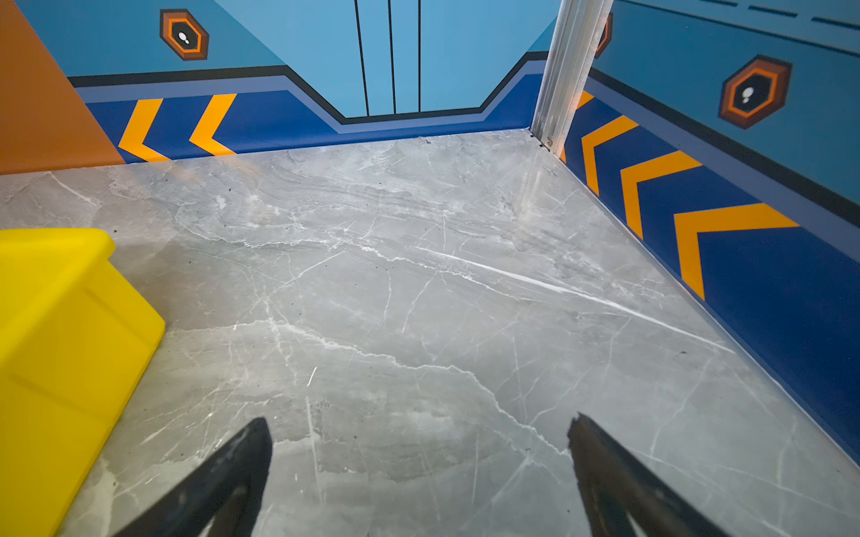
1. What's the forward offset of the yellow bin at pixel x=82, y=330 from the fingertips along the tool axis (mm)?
Around 58 mm
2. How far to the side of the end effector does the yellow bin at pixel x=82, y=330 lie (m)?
Left by 0.165 m
